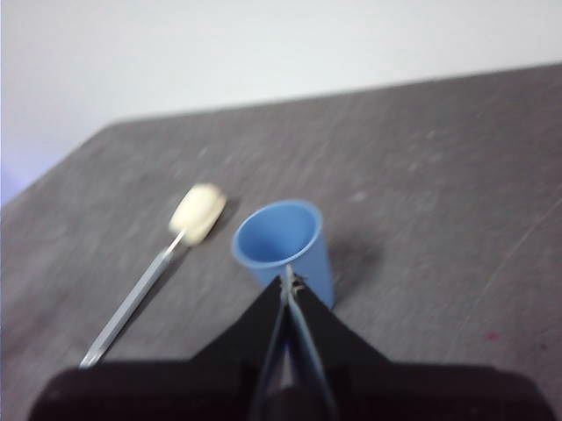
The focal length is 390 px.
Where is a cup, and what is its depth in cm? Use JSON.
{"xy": [283, 241], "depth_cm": 40.3}
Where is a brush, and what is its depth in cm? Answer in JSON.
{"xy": [159, 267], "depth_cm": 51.2}
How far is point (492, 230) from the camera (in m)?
0.417
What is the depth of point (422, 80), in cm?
71.5
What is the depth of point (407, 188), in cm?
50.7
